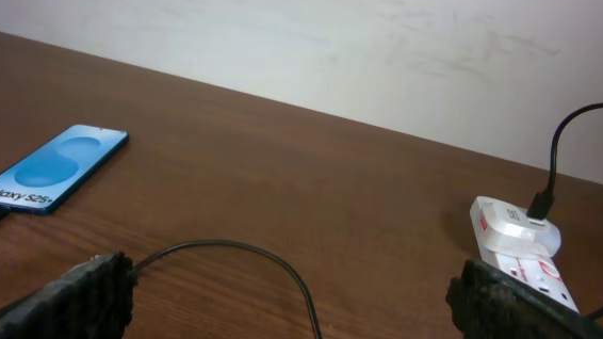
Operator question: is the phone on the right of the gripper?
no
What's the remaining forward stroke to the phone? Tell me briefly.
Roughly 21.1 centimeters ahead of the tips.
